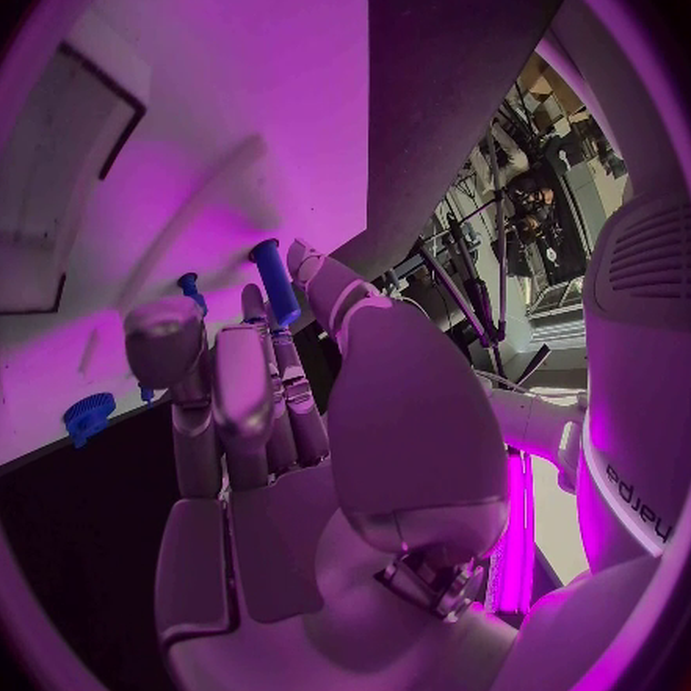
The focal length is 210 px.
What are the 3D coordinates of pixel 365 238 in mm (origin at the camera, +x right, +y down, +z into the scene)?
(27, -110, 259)

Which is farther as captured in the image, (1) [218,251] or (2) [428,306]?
(2) [428,306]

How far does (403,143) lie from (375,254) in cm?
24.0

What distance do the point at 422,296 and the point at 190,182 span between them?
5.093 feet

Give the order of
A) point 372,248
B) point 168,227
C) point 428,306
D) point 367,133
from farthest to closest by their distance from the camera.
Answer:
point 428,306 > point 372,248 > point 367,133 > point 168,227

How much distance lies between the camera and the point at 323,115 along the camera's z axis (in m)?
0.070

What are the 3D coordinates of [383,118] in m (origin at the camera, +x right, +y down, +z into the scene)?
(0.022, -0.100, 0.090)

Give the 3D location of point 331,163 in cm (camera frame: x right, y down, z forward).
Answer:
(-0.7, -8.1, 10.1)

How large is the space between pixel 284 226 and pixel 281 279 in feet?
0.100

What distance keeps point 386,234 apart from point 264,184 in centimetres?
24.1

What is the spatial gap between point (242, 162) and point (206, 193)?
18 mm

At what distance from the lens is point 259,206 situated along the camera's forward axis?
3.70 inches

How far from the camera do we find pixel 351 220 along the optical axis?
18.3 centimetres

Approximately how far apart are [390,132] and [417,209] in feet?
0.597

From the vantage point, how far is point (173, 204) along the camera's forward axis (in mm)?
58

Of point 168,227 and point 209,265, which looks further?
point 209,265

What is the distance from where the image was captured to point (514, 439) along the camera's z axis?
1.109 feet

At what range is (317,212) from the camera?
0.136 m

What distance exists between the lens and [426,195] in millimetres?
233

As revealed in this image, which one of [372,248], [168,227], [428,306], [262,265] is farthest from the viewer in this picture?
[428,306]

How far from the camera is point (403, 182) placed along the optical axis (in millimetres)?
174

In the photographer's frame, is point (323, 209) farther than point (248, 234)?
Yes

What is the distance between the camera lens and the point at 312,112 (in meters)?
0.065
